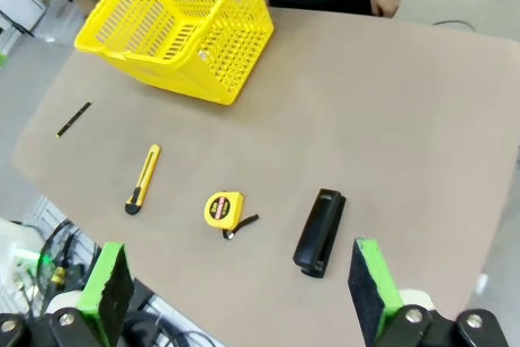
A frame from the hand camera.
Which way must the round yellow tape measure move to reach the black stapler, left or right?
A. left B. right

B

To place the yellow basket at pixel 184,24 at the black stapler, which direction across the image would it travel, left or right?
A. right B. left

A

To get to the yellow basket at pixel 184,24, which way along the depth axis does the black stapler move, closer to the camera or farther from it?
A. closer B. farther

B

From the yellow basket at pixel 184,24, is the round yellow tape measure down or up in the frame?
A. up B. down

B

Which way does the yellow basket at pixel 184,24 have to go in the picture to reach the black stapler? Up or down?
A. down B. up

A

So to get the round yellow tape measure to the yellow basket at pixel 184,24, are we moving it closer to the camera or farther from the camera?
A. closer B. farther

B

